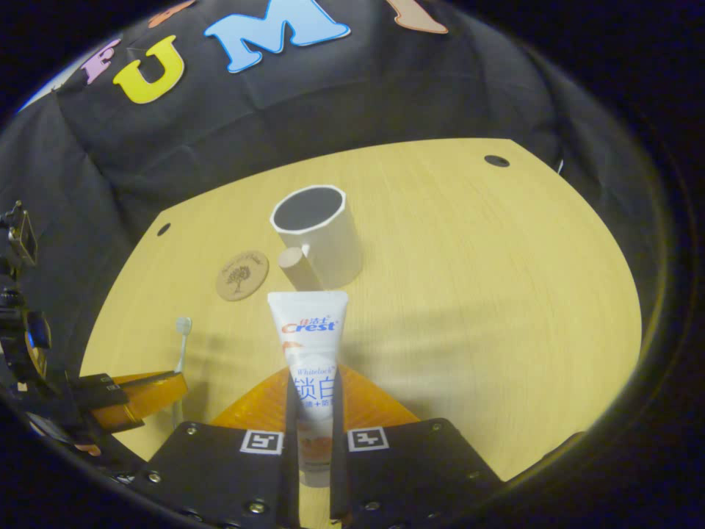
1. Need depth of point (165, 353) from the camera. Reply in plain English.
The depth is 237 millimeters.
2. For the log: distance between point (214, 421) and point (327, 311)? Reply in plain English.
roughly 92 millimeters
3. Not the pixel distance, the real one: how far is point (316, 142) from point (165, 353)? Reply in plain English.
They're about 640 millimeters apart.
